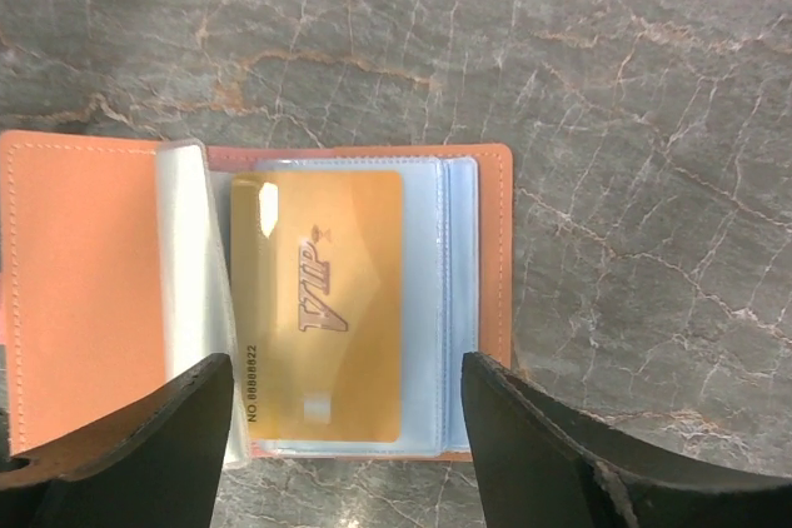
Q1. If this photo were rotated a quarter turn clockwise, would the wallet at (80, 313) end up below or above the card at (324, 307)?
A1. Above.

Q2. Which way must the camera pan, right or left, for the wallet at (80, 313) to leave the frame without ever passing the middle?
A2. Right.

